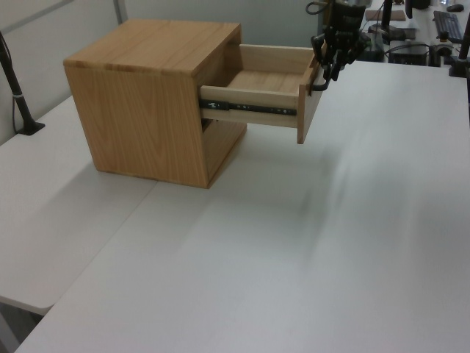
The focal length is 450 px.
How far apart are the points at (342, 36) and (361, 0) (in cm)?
9.4
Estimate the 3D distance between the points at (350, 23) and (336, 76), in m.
0.135
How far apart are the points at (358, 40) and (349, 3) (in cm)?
11.3
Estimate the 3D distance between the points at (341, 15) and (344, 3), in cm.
2.4
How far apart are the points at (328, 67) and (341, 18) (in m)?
0.122
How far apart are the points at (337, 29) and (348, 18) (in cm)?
3.3
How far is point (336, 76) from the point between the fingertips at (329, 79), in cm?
2.1
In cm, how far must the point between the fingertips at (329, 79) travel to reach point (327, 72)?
2.6
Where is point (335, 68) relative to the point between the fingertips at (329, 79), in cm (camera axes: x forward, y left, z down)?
-1.0, -1.2, -2.3
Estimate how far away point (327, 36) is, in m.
1.015
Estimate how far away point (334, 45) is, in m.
1.024
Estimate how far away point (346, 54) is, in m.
1.042
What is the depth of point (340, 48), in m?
1.036
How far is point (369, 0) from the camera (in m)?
0.957
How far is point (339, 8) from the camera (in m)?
0.971
